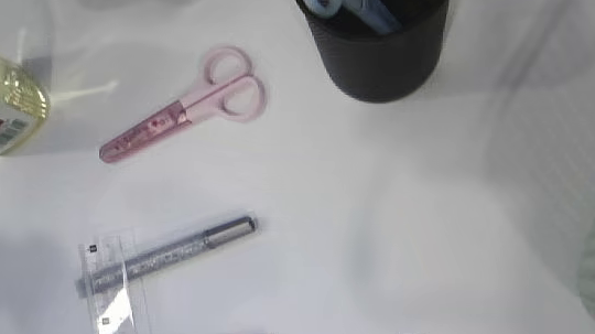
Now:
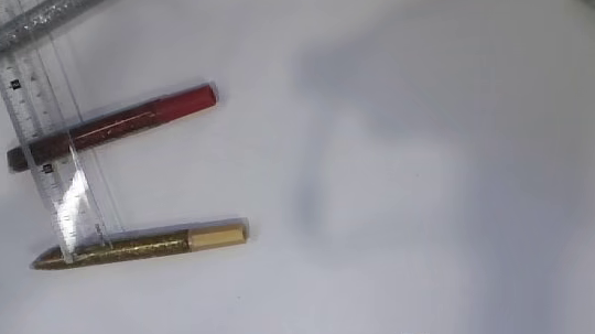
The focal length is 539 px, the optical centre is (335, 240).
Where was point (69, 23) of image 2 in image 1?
[159, 272]
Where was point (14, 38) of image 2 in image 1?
[112, 281]
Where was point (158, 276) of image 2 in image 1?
out of view
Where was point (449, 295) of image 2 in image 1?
out of view
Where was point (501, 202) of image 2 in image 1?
out of view
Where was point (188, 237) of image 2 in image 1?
out of view
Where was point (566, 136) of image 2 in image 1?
out of view
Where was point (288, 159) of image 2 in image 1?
out of view
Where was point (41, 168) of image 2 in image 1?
out of view
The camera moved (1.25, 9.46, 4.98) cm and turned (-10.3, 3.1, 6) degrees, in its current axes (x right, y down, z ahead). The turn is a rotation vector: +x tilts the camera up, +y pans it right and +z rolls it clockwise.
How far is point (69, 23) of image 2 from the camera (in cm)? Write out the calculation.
Match in image 1: (159, 272)
Lens distortion: small
With the camera's turn undone = (159, 272) rotated by (10.3, -3.1, -6) degrees = (125, 195)
Parallax in y = 195 - 23 = 172 px
Pixels from centre = 195 - 240 = -45 px
Depth = (focal length * move down - pixels from centre * move ahead) / parallax = (539 * 9.46 - (-45) * 4.98) / 172 = (5098.94 - (-224.1)) / 172 = 5323.04 / 172 = 30.9 cm
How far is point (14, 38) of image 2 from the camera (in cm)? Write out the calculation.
Match in image 1: (112, 281)
Lens distortion: small
With the camera's turn undone = (112, 281) rotated by (10.3, -3.1, -6) degrees = (78, 209)
Parallax in y = 209 - 38 = 171 px
Pixels from centre = 209 - 240 = -31 px
Depth = (focal length * move down - pixels from centre * move ahead) / parallax = (539 * 9.46 - (-31) * 4.98) / 171 = (5098.94 - (-154.38)) / 171 = 5253.32 / 171 = 30.7 cm
